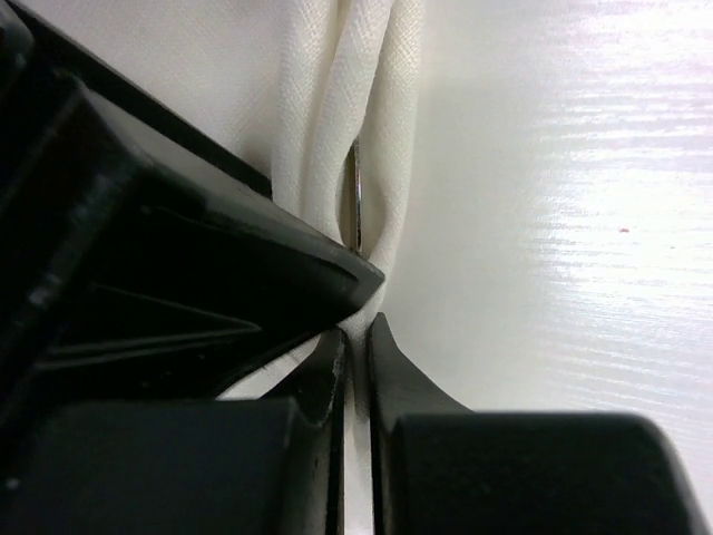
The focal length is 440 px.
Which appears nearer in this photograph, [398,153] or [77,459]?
[77,459]

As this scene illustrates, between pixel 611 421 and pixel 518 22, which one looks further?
pixel 518 22

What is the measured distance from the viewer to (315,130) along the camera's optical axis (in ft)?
0.384

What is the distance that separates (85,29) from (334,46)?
9.0cm

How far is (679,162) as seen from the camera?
11.1 centimetres

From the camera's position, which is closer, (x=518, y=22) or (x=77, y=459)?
(x=77, y=459)

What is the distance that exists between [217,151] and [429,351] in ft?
0.307

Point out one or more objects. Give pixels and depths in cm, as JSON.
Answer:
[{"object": "tabletop", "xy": [579, 223], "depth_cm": 12.3}, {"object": "utensil", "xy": [357, 206], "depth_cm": 13.0}, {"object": "napkin", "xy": [368, 100], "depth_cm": 11.7}]

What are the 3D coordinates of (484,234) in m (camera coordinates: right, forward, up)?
(0.036, 0.131, 0.011)

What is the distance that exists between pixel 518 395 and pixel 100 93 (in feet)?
0.487

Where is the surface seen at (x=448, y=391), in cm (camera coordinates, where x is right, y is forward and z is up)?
(3.0, 15.5, -4.3)

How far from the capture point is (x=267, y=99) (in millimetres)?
133

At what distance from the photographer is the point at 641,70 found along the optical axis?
4.18 inches

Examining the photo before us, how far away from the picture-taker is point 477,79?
0.116m

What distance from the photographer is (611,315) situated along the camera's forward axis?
0.427ft

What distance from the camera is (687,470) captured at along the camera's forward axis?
0.467ft

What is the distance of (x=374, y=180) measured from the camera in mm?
126

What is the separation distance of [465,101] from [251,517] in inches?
4.54
